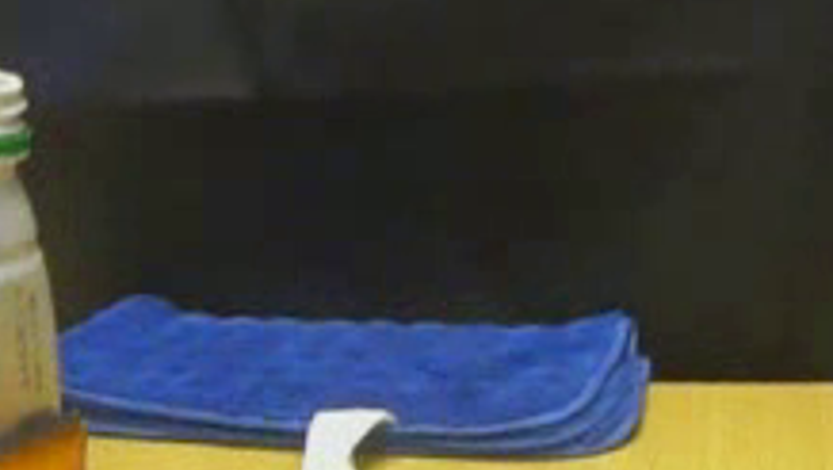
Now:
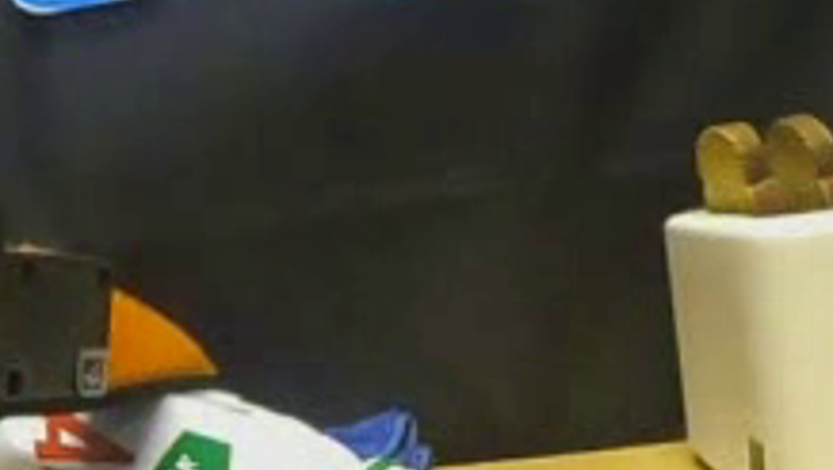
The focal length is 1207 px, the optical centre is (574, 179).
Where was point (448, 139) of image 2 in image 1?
[722, 10]
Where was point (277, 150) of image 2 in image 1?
[518, 4]
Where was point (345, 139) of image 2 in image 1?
out of view
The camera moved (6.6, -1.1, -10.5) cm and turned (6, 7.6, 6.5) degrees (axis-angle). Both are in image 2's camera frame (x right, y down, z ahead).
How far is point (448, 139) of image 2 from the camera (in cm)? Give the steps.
In image 1: (722, 10)
Lens distortion: too large to triangulate
Depth ≈ 77.7 cm
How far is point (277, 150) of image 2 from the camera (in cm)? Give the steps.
In image 1: (518, 4)
Lens distortion: too large to triangulate
Depth ≈ 77.1 cm
